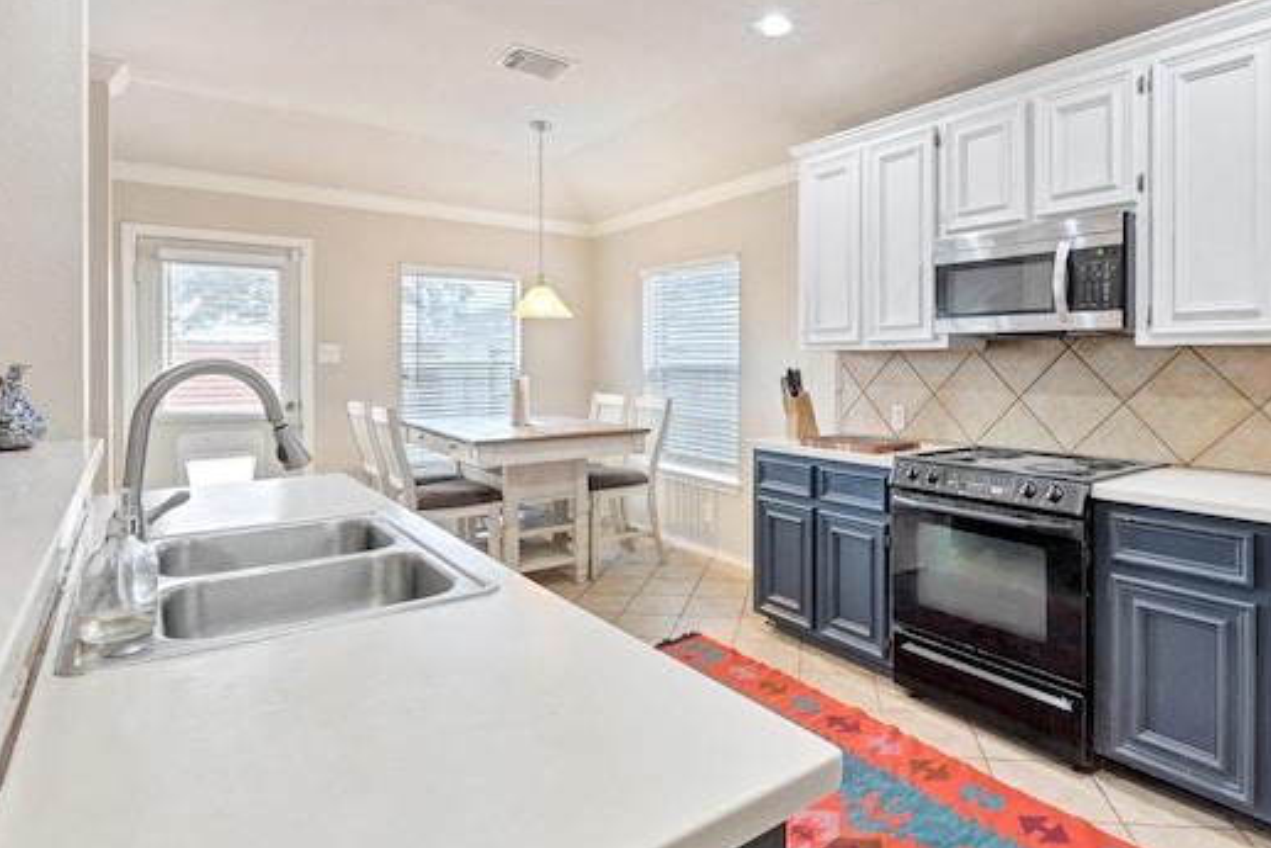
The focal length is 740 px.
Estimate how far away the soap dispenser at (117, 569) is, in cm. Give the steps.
Edges: (121, 505), (120, 655)
Physical size ≈ 20.9 cm
Apparent size = √((121 - 120)² + (655 - 505)²) = 150 px
Distance from the camera = focal length × physical size / apparent size = 740 × 20.9 / 150 = 103.1 cm
